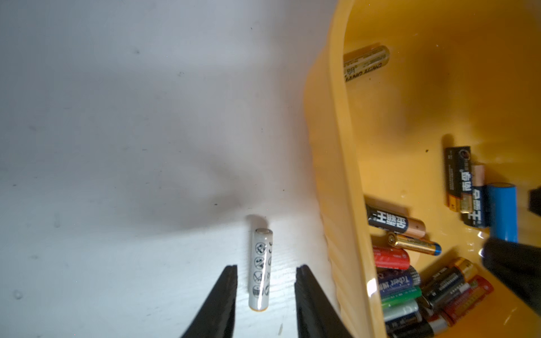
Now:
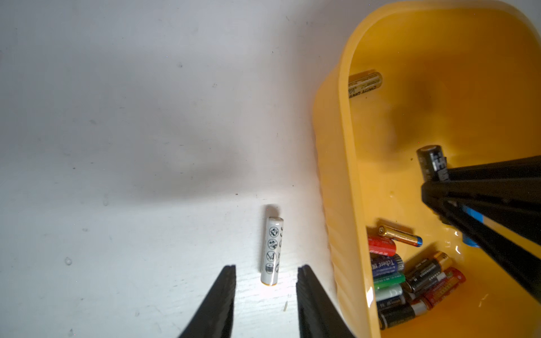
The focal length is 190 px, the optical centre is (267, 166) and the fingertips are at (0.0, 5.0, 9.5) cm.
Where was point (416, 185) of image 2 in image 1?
[431, 181]
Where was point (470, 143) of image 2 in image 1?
[498, 127]
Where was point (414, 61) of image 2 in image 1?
[429, 28]
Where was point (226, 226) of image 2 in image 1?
[205, 242]
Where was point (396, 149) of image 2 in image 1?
[407, 140]
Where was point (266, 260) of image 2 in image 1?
[254, 282]
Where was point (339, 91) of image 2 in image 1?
[332, 76]
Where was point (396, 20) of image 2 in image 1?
out of view
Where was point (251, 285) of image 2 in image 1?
[239, 308]
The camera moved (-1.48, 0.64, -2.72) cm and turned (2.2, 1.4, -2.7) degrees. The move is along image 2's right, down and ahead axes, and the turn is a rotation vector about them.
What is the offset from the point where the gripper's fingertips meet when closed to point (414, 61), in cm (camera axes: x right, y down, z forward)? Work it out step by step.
Same point in image 1: (429, 28)
Lens distortion: small
Without the rotation = (429, 28) rotated by (-2.2, -1.4, 2.7) degrees = (423, 49)
Shift in y = 49 - 61 = -12 px
Pixels from centre = 49 - 166 = -117 px
Depth = (focal length * move down - pixels from centre * move ahead) / shift = (190 * 0.64 - (-117) * (-2.72)) / (-12) = (121.6 - 318.24) / (-12) = -196.64 / (-12) = 16.4 cm
Right of the camera: about 12.7 cm
Down from the camera: about -8.6 cm
From the fingertips = (right, down, depth) - fingertips = (12.7, -8.6, 16.4) - (0.0, 5.0, 9.5) = (12.7, -13.6, 6.9) cm
Between the fingers? no
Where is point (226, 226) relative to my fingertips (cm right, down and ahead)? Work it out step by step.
Same point in image 1: (205, 242)
Lens distortion: small
Without the rotation = (205, 242) rotated by (-2.2, -1.4, 2.7) degrees = (195, 248)
Shift in x = 195 - 226 = -31 px
Pixels from centre = 195 - 267 = -72 px
Depth = (focal length * move right - pixels from centre * move ahead) / shift = (190 * (-1.48) - (-72) * (-2.72)) / (-31) = (-281.2 - 195.84) / (-31) = -477.04 / (-31) = 15.4 cm
Right of the camera: about -3.4 cm
Down from the camera: about 4.6 cm
From the fingertips = (right, down, depth) - fingertips = (-3.4, 4.6, 15.4) - (0.0, 5.0, 9.5) = (-3.4, -0.4, 5.9) cm
Between the fingers? no
